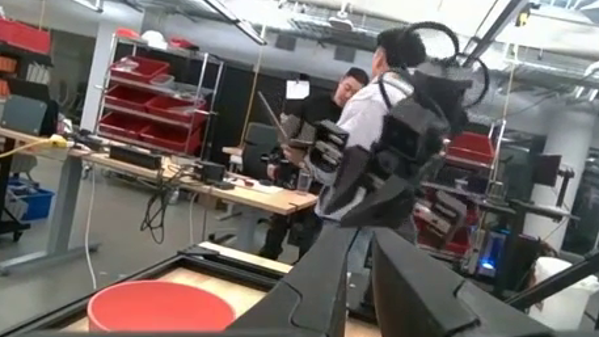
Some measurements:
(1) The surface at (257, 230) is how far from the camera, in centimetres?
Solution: about 251.3 centimetres
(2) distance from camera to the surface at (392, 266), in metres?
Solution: about 0.084 metres
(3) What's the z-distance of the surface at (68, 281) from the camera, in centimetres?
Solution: about 254.5 centimetres
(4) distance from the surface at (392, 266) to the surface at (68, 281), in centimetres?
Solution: about 289.1 centimetres
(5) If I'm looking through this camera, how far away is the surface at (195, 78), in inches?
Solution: about 199.2 inches
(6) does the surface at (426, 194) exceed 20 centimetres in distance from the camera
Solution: yep
